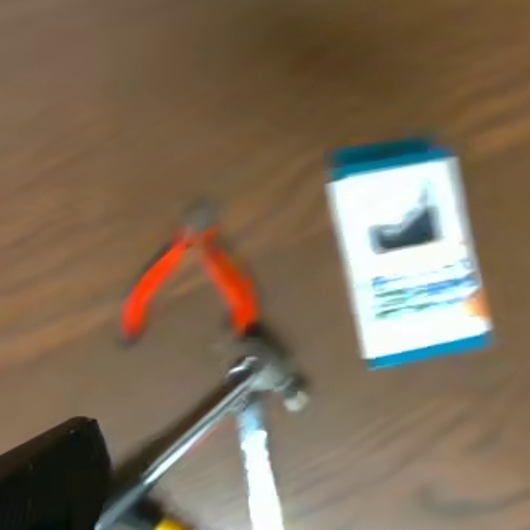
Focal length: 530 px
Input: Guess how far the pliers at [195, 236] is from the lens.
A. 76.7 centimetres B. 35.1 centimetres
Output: B. 35.1 centimetres
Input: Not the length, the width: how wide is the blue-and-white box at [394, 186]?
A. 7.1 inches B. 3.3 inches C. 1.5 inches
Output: B. 3.3 inches
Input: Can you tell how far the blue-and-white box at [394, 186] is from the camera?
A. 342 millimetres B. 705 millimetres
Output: A. 342 millimetres
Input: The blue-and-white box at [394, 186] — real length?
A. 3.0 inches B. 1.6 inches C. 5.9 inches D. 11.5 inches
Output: C. 5.9 inches
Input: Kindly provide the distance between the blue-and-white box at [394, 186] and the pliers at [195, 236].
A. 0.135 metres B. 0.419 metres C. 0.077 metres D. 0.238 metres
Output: A. 0.135 metres
